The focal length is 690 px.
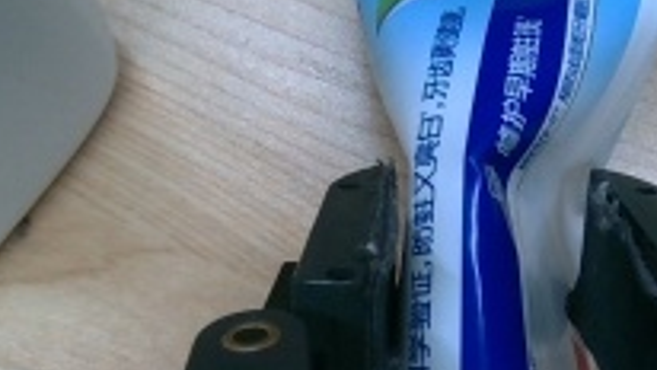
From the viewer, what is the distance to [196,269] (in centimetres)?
12.6

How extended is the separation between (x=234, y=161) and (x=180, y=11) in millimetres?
33

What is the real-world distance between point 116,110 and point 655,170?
10.1 cm

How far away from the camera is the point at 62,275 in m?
0.128

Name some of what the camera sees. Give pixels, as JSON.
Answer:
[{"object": "blue-and-white toothpaste tube", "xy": [508, 141]}]

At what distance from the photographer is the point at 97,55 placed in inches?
4.93

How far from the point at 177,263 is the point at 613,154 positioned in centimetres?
8.2

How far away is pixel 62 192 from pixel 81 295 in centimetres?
1.9

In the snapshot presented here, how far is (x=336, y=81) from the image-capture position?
5.25 inches

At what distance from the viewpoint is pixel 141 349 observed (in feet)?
0.403

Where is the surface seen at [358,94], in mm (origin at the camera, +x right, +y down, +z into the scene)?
(6, -17, 132)

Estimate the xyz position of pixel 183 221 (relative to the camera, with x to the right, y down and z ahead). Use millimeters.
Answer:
(-25, 7, 128)

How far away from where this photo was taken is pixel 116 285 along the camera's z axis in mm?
126

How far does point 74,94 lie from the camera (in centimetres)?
12.3

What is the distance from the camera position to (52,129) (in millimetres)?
122
